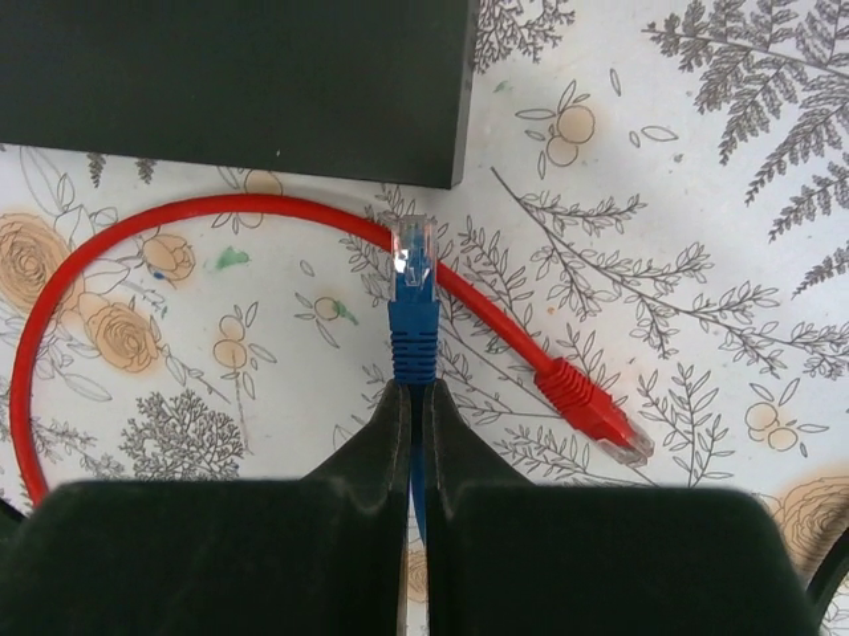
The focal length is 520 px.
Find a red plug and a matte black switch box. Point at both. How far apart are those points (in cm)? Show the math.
Red plug: at (590, 411), depth ≈ 15.9 cm
Matte black switch box: at (352, 89), depth ≈ 12.9 cm
Offset across the image ≈ 11.0 cm
Depth offset = 15.9 − 12.9 = 3.0 cm
Distance = √(offset across the image² + depth offset²) = √(11.0² + 3.0²) = 11.4 cm
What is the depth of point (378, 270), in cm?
16.5
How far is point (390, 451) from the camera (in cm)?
9.1
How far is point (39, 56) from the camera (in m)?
0.137
